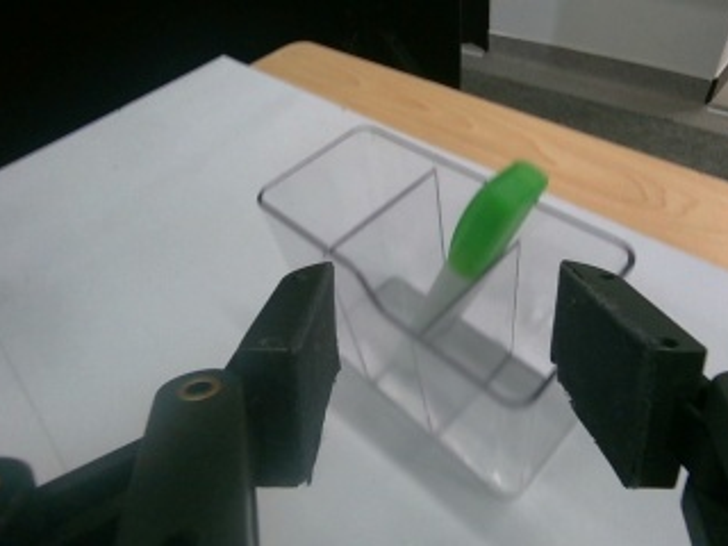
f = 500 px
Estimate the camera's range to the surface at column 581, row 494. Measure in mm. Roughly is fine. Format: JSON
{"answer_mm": 193}
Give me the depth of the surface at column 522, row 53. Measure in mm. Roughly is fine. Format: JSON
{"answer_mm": 1735}
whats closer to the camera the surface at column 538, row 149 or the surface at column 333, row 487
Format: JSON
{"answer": "surface at column 333, row 487"}
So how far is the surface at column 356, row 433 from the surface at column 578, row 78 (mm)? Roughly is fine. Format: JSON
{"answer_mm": 1731}
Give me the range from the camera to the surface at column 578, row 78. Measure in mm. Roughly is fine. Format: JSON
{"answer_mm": 1616}
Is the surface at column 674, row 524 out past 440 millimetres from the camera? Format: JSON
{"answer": false}
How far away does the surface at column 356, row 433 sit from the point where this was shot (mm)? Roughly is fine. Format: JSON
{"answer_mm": 230}
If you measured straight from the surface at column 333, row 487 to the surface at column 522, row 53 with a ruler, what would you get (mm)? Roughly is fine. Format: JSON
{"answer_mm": 1852}
